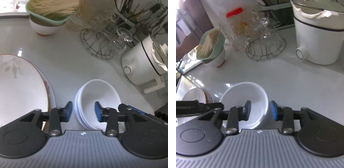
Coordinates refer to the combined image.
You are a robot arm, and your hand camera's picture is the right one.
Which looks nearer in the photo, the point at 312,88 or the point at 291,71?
the point at 312,88

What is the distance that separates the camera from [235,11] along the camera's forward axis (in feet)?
1.11

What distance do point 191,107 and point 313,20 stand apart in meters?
0.28

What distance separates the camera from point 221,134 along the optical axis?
50 mm

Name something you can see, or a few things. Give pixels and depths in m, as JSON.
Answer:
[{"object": "white electric cooker", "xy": [319, 37], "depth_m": 0.177}, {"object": "red-capped jar", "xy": [235, 22], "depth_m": 0.343}]

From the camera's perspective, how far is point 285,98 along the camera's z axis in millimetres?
240

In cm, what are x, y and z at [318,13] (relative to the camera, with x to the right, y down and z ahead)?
(12.1, -14.2, 12.8)

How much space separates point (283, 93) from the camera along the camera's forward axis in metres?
0.25

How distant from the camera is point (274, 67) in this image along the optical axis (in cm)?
30.7

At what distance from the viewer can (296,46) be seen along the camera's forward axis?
1.071ft

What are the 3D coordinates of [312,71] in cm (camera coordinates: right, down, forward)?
(15.8, -3.8, 25.5)

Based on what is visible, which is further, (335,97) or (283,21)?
(283,21)

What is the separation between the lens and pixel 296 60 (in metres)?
0.29

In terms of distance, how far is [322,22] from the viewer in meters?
0.14

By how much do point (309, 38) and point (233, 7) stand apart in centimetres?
42.1

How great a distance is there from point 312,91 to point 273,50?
0.21 meters

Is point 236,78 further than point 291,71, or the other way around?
point 236,78

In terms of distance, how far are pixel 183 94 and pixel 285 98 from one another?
513 millimetres
